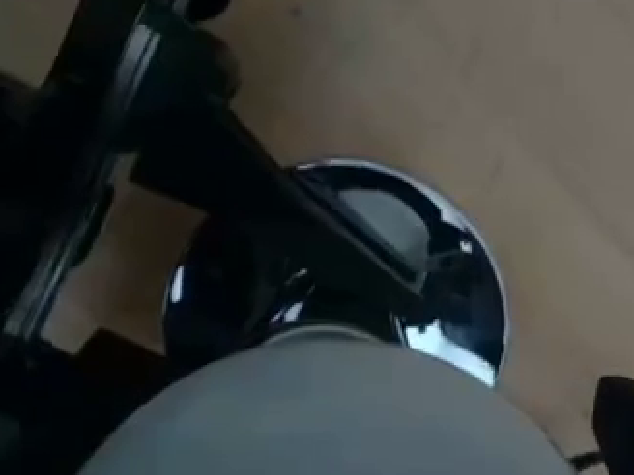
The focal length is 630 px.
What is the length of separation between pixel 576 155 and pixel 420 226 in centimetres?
5.0

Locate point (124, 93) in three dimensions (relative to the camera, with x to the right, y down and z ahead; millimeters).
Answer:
(-33, -25, 112)

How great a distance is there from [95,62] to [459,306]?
11.5 cm

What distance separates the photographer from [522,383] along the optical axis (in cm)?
18.8

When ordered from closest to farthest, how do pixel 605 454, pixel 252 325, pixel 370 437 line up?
1. pixel 370 437
2. pixel 605 454
3. pixel 252 325

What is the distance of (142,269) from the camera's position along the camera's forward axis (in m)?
0.193

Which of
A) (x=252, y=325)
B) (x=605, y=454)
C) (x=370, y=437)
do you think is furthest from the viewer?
(x=252, y=325)

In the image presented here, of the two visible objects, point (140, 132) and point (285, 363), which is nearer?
point (285, 363)

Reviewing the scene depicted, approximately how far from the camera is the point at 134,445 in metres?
0.066

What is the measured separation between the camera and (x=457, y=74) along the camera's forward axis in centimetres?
18.0

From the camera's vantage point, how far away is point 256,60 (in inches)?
7.28

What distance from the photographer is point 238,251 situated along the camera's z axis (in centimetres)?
17.1

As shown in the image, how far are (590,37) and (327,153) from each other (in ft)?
0.262

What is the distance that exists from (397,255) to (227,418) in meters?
0.102

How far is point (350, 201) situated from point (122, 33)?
0.083 meters

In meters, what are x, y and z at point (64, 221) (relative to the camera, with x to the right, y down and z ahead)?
(-0.048, -0.003, 0.122)

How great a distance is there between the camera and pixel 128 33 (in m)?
0.109

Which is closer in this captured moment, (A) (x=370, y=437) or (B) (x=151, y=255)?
(A) (x=370, y=437)

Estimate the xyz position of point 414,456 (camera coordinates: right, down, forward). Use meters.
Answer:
(0.010, 0.022, 0.062)

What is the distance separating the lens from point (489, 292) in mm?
178

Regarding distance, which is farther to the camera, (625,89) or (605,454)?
(625,89)

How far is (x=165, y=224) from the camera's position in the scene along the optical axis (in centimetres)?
19.1

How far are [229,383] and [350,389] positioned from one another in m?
0.013
